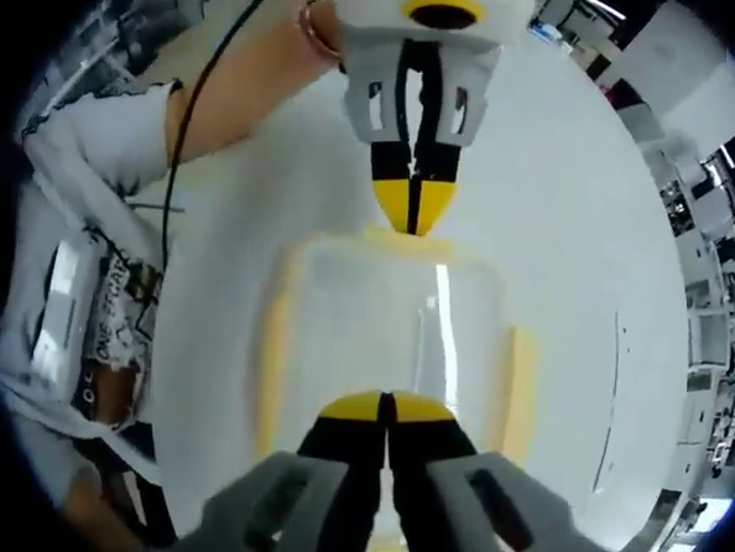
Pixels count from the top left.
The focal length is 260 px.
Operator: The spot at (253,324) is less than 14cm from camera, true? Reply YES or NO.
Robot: NO
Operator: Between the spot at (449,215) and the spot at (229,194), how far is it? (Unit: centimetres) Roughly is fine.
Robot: 22
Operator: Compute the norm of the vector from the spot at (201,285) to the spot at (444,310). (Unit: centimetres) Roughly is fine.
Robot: 22
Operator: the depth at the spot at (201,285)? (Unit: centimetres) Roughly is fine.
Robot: 20
